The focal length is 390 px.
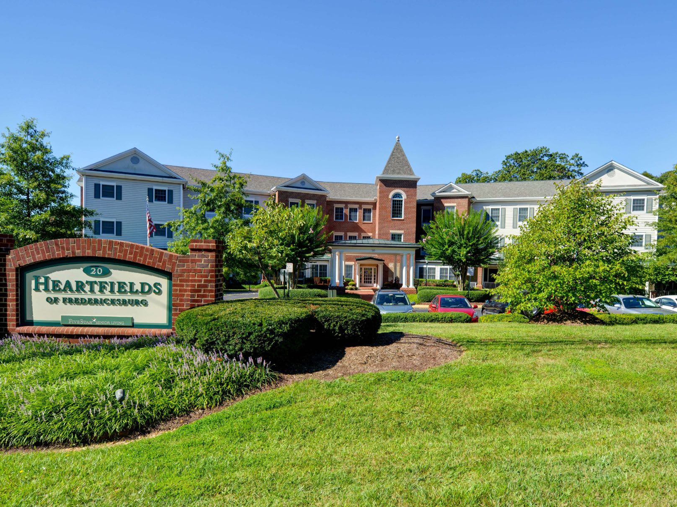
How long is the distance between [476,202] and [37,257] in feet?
117

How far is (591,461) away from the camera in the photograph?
135 inches

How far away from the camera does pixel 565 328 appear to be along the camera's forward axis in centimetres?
970

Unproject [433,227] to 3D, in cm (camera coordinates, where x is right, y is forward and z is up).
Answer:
(790, 3203, 212)

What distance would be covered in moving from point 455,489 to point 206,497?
198 cm

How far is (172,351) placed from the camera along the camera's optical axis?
6.26m

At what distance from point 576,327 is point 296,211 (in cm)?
1719

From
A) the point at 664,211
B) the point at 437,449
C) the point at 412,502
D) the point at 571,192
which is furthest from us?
the point at 664,211

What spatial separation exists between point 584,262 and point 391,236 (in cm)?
2593

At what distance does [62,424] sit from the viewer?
14.8 ft

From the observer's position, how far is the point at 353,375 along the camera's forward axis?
5.84 meters

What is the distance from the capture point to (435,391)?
5.17m

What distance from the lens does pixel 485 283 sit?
117 feet

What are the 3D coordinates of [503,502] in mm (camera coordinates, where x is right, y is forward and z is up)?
(1256, 2925, -1885)

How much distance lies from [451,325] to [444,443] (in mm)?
7567

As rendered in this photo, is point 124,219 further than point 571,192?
Yes

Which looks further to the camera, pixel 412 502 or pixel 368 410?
pixel 368 410

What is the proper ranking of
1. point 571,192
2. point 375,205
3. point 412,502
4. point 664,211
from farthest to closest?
point 375,205
point 664,211
point 571,192
point 412,502

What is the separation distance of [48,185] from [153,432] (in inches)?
845

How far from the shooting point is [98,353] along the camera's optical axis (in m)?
6.56

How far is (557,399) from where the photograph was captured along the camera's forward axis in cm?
486

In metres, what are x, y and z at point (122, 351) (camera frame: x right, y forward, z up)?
(-3.51, 6.66, -1.60)
